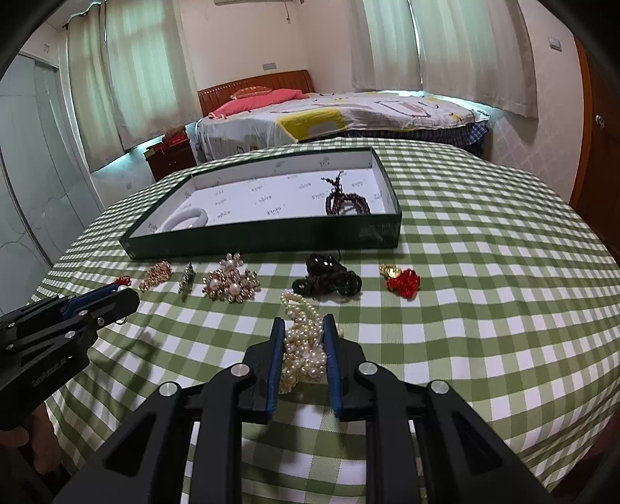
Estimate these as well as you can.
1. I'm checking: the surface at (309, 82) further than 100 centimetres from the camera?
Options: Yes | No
Yes
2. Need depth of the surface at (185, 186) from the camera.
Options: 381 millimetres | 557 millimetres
381 millimetres
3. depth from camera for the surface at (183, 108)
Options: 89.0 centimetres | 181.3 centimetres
181.3 centimetres
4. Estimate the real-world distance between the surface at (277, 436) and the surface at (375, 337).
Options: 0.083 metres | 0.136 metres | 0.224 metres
0.083 metres
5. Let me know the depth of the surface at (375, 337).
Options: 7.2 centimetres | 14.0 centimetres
14.0 centimetres
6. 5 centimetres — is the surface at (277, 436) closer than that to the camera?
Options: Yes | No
No
